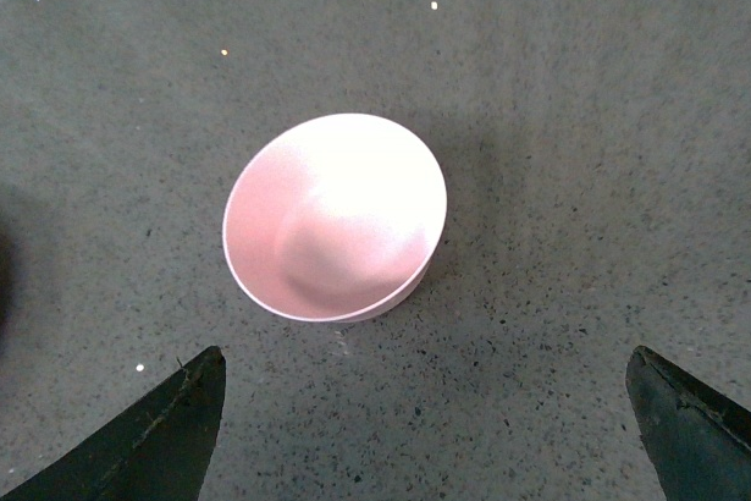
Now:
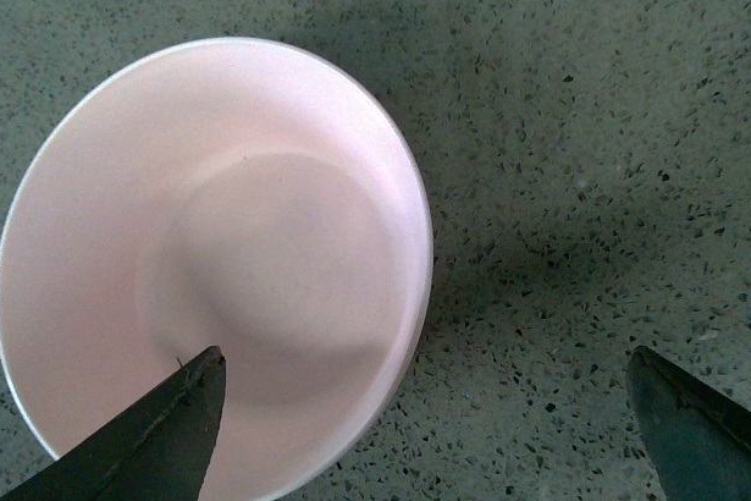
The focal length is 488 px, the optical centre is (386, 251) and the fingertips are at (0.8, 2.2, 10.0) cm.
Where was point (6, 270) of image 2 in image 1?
[230, 216]
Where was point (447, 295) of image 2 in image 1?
[451, 260]
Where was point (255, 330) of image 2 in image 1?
[338, 270]
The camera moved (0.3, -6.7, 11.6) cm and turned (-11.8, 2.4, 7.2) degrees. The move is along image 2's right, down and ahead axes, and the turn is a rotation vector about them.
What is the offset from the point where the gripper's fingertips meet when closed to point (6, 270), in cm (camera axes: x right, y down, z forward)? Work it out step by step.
Match in image 1: (230, 216)
Lens distortion: small
Corrected for the turn = (230, 216) rotated by (11.8, -2.4, -7.2) degrees = (192, 133)
Shift in x = 192 - 6 = 186 px
Pixels from centre = 192 - 386 = -194 px
Depth = (focal length · move right - pixels from centre · move ahead) / shift = (488 · 0.3 - (-194) · 11.6) / 186 = (146.4 - (-2250.4)) / 186 = 2396.8 / 186 = 12.9 cm
Right of the camera ≈ -10.2 cm
Down from the camera ≈ 0.5 cm
From the fingertips = (right, down, depth) - fingertips = (-10.2, 0.5, 12.9) - (0.8, 2.2, 10.0) = (-11.0, -1.7, 2.9) cm
Would the fingertips close on that exact spot? no
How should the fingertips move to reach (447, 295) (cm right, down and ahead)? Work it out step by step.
Match in image 1: (451, 260)
Lens distortion: small
Corrected for the turn = (451, 260) rotated by (11.8, -2.4, -7.2) degrees = (426, 152)
Shift in y = 152 - 295 = -143 px
Pixels from centre = 152 - 251 = -99 px
Depth = (focal length · move down - pixels from centre · move ahead) / shift = (488 · (-6.7) - (-99) · 11.6) / (-143) = (-3269.6 - (-1148.4)) / (-143) = -2121.2 / (-143) = 14.8 cm
Right of the camera = (x - centre x) · depth / focal length = (447 - 386) · 14.8 / 488 = 1.9 cm
Down from the camera = (y - centre y) · depth / focal length = (295 - 251) · 14.8 / 488 = 1.3 cm
From the fingertips = (right, down, depth) - fingertips = (1.9, 1.3, 14.8) - (0.8, 2.2, 10.0) = (1.1, -0.9, 4.8) cm
Would the fingertips close on that exact spot? no
